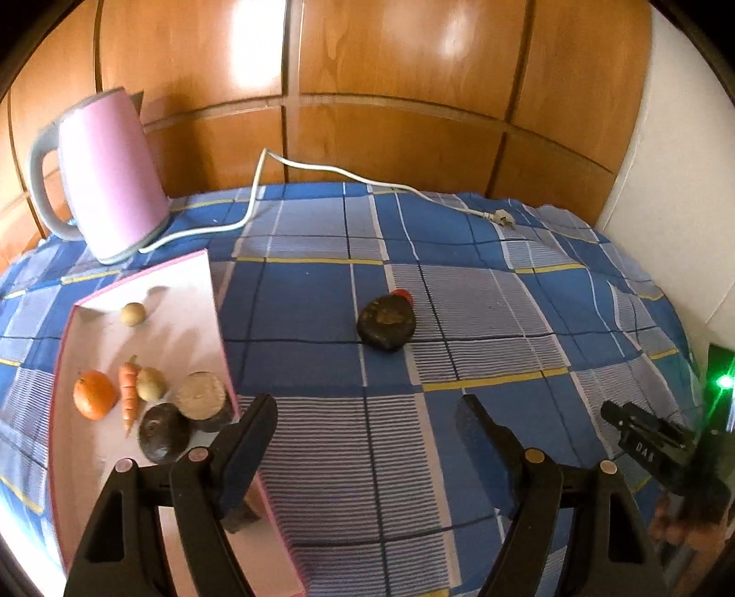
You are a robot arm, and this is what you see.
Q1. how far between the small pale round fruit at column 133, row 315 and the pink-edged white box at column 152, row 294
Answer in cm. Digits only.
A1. 4.5

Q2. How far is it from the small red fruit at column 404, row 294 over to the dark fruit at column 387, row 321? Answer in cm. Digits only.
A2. 4.3

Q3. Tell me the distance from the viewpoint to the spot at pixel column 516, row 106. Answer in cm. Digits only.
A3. 34.4

